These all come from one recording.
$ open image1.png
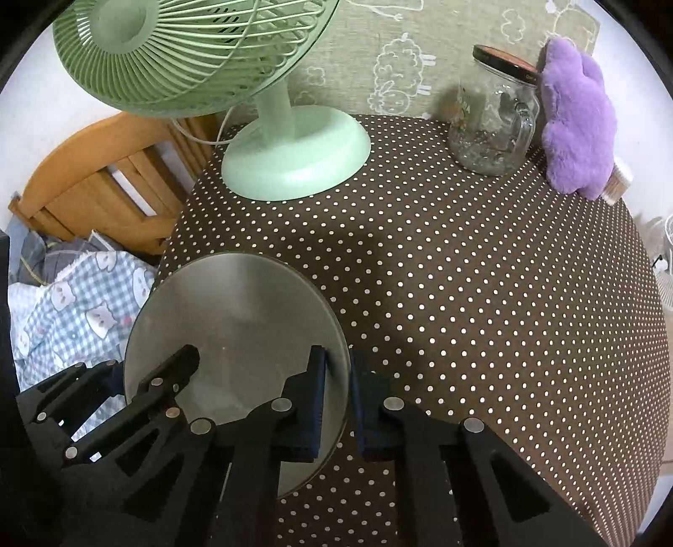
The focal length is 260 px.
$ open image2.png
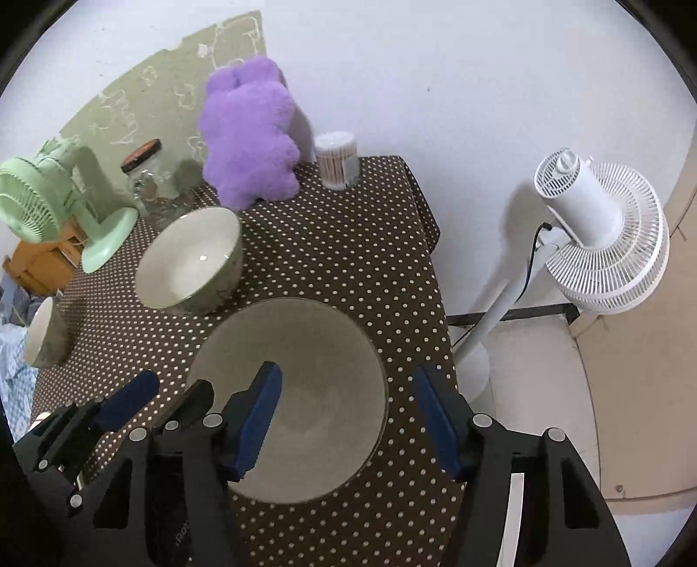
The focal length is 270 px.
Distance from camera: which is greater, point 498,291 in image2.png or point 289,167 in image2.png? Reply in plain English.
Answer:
The more distant is point 498,291 in image2.png.
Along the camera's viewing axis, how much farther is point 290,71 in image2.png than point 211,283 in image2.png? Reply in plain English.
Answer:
Roughly 7.6 cm farther from the camera.
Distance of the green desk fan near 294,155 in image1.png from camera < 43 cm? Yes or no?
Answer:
yes
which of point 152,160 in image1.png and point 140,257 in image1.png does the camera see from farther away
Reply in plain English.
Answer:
Looks like point 140,257 in image1.png.
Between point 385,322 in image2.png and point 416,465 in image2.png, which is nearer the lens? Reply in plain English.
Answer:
Going with point 416,465 in image2.png.
